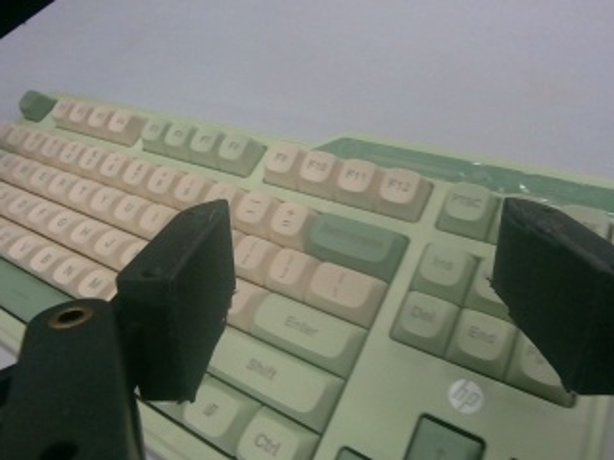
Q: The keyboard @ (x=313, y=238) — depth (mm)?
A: About 162mm.
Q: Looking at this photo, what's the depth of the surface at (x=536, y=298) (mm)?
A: About 84mm.
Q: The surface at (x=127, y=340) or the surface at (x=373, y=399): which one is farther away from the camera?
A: The surface at (x=373, y=399).
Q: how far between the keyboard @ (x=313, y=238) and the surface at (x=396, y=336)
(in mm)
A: About 49mm.
